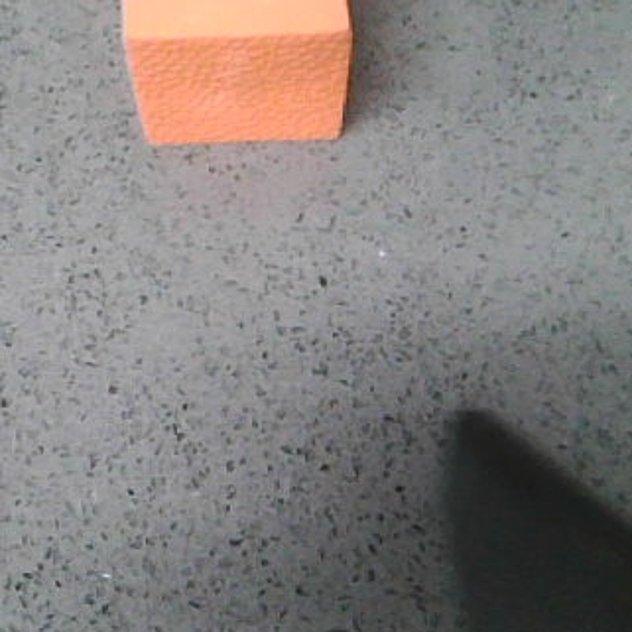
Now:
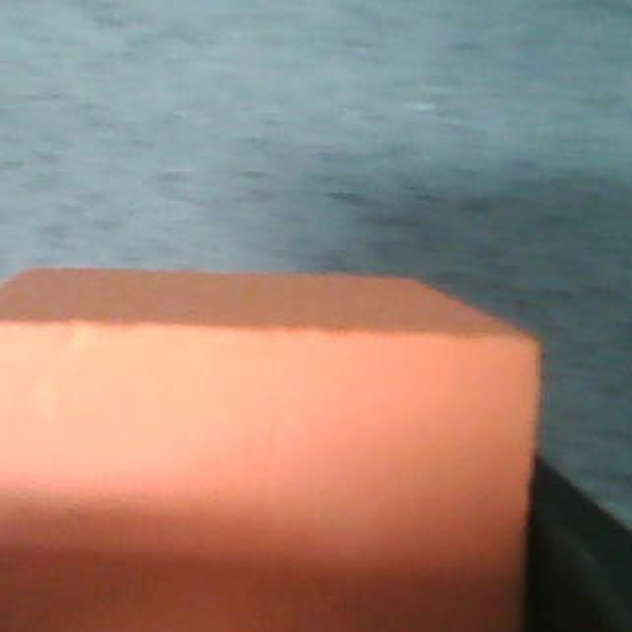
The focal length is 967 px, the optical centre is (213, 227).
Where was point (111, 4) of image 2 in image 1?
out of view
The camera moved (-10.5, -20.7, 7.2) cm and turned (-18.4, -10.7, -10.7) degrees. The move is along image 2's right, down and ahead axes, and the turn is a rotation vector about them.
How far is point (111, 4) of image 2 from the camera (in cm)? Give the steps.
Same point in image 1: out of view, so can't triangulate
Depth ≈ 25.2 cm
